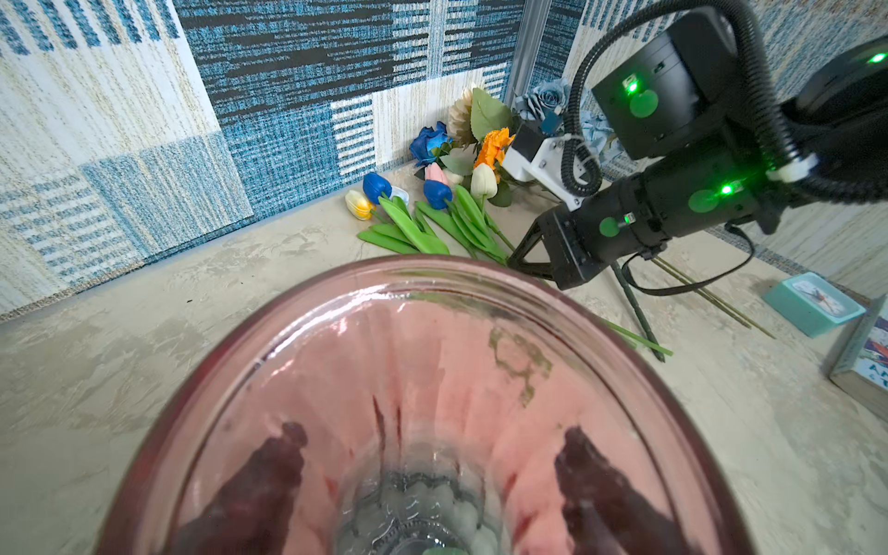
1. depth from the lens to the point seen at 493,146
43.2cm
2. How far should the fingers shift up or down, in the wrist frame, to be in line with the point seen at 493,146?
3.6cm up
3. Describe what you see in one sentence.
I'm looking down into a pink glass vessel held close to my camera, with a black robot arm reaching toward a bunch of colourful artificial flowers on a pale marbled tabletop in front of blue and white patterned walls.
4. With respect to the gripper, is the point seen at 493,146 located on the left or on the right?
right
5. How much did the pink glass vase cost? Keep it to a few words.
Can't tell from the photo.
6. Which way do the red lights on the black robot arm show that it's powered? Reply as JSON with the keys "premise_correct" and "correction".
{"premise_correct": false, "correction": "The lit lights on the black robot arm are green, not red."}
